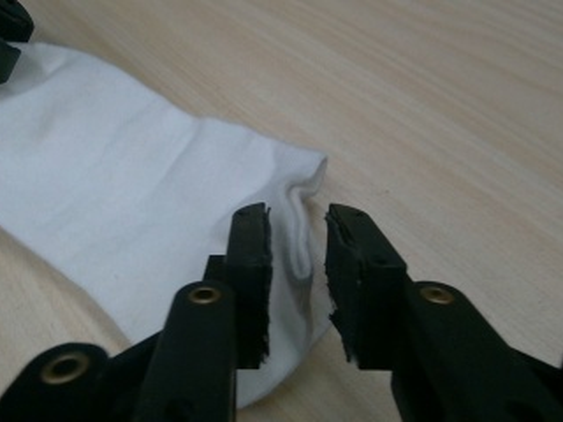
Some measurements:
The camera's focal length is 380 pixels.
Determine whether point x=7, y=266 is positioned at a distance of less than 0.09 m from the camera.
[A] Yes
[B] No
[B] No
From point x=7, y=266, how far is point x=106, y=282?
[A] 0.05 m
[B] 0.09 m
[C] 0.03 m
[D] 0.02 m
[A] 0.05 m
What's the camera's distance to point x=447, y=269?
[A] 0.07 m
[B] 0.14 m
[B] 0.14 m
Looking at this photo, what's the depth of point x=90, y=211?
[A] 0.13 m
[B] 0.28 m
[A] 0.13 m
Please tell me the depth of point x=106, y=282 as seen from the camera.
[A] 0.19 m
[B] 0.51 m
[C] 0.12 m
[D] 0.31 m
[C] 0.12 m
